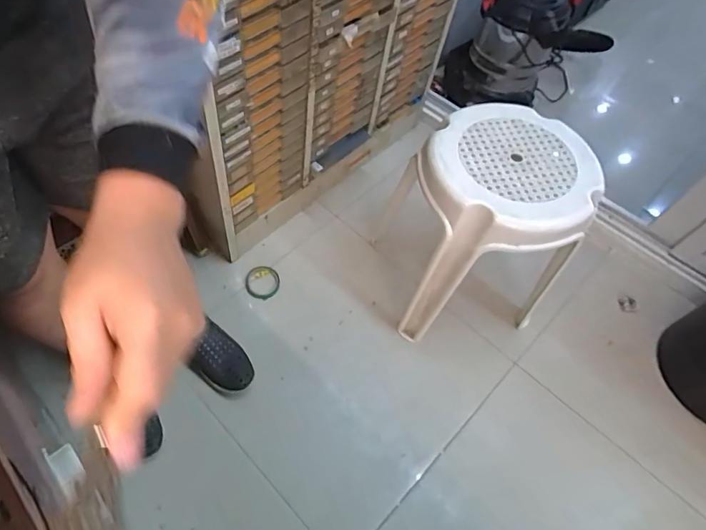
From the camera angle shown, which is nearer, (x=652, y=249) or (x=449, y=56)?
(x=652, y=249)

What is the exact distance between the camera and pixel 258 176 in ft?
3.421

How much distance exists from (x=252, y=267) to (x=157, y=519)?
23.42 inches

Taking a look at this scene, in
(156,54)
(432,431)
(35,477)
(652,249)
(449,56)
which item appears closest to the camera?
(156,54)

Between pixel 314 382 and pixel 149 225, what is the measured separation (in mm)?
822

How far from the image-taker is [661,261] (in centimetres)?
138.8

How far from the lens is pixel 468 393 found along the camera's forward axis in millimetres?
1132

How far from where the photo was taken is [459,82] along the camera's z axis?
67.21 inches

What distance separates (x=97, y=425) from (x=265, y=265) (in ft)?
3.123

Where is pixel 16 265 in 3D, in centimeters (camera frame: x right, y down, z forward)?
(-43.3, 0.0, 53.9)

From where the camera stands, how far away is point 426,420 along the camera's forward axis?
107.0cm

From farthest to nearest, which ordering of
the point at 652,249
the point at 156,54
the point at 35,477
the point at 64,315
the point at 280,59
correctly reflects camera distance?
the point at 652,249 → the point at 280,59 → the point at 35,477 → the point at 156,54 → the point at 64,315

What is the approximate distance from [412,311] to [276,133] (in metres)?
0.517

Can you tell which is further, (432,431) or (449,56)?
(449,56)

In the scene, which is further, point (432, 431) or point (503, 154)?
point (432, 431)

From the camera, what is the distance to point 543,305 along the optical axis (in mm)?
1231

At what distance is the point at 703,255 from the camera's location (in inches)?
50.25

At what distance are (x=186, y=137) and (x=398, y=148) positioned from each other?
4.080ft

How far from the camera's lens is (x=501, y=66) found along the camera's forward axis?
1.585 meters

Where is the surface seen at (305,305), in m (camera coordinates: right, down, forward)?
(-0.127, 0.102, 1.162)

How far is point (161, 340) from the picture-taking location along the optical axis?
252 millimetres

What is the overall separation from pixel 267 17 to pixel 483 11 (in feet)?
3.339

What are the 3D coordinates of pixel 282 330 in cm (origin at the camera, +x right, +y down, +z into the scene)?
(-18.0, 16.2, 111.1)
